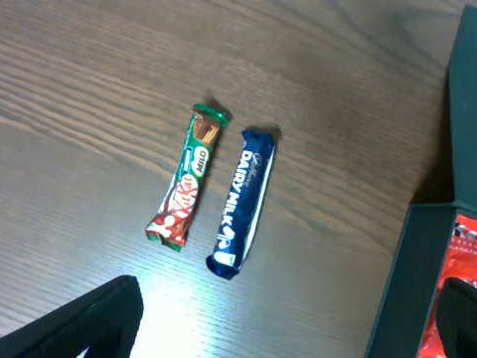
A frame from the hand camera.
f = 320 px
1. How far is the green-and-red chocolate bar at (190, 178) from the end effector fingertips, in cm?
Approximately 22.8 centimetres.
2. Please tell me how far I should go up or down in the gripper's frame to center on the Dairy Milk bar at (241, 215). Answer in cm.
The up/down offset of the Dairy Milk bar at (241, 215) from the tool axis, in the tool frame, is 9.3 centimetres down.
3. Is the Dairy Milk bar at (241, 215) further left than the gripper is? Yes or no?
yes
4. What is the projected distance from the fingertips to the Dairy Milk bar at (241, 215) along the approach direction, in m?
It's 0.189 metres.
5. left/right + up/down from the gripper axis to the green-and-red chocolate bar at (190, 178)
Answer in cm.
You'd move 9.0 centimetres to the left and 6.0 centimetres down.
